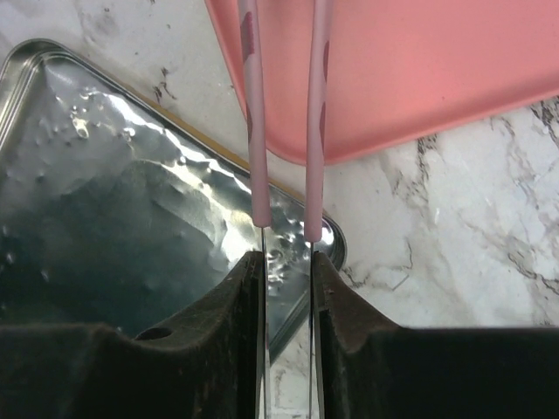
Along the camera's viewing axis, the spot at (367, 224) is 194 mm out.
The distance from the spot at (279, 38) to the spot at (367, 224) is 100 mm.
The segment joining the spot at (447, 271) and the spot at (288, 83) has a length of 127 mm.
